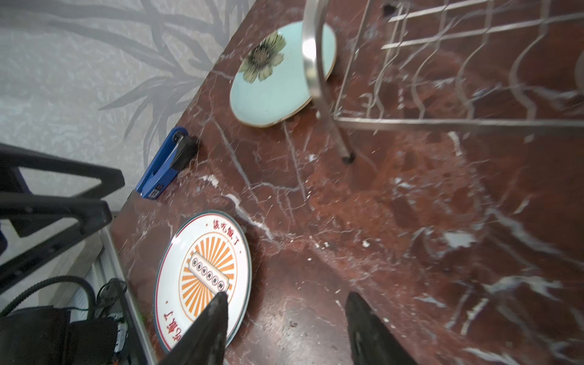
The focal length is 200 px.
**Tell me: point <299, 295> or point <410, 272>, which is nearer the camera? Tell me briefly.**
In the depth comparison of point <299, 295> and point <410, 272>, the closer one is point <410, 272>.

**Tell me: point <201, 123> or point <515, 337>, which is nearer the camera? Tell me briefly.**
In the depth comparison of point <201, 123> and point <515, 337>, the closer one is point <515, 337>.

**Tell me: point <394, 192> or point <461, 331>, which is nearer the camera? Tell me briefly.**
In the depth comparison of point <394, 192> and point <461, 331>, the closer one is point <461, 331>.

